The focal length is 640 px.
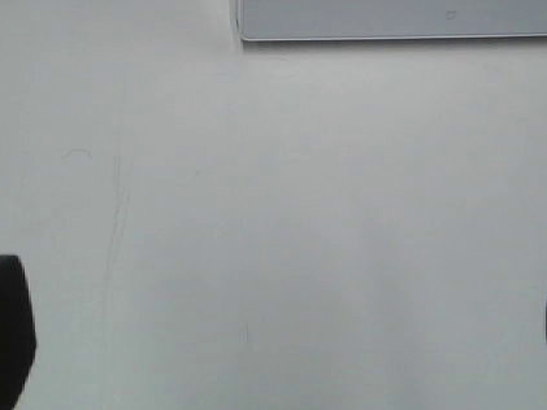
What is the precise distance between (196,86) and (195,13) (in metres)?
0.10

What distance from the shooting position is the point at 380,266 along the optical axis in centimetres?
43.1

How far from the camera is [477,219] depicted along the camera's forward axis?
1.494 ft

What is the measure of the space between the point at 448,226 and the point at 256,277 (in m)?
0.14

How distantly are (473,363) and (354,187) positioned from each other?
5.66 inches

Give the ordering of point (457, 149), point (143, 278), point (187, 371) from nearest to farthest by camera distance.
point (187, 371) → point (143, 278) → point (457, 149)

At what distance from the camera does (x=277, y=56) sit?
0.55 metres

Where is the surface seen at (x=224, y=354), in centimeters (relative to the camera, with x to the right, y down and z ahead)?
(-2.9, 8.8, 39.3)

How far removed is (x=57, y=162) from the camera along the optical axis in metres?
0.47

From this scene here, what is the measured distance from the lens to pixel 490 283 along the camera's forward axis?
1.401 feet

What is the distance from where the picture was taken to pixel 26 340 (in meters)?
0.12

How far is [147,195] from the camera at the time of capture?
458 mm

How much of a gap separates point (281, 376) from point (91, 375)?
0.11 metres

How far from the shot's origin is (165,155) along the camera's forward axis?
47.9 cm

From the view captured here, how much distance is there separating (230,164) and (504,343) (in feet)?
0.73

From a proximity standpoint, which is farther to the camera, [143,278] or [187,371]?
[143,278]

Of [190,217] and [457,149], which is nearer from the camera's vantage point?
[190,217]

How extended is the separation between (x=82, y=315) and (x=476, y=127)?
12.68 inches

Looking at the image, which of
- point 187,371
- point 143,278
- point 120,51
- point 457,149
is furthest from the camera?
point 120,51

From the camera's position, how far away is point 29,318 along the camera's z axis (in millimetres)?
126

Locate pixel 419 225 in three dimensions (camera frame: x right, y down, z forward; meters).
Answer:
(0.102, 0.014, 0.451)

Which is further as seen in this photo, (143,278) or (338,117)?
(338,117)

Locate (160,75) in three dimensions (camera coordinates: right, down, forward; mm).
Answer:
(-94, -107, 526)
